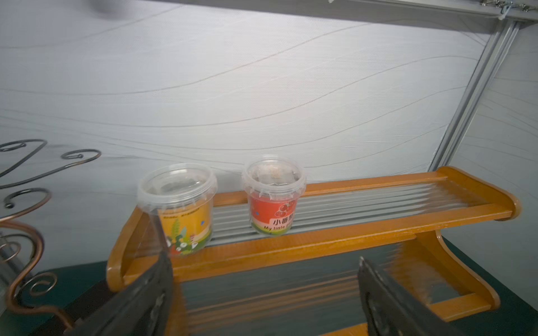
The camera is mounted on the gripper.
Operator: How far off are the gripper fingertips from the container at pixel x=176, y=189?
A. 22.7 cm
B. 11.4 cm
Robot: B. 11.4 cm
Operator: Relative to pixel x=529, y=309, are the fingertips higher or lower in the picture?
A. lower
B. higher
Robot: B. higher
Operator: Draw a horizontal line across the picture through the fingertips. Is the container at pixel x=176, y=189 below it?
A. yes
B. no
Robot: B. no
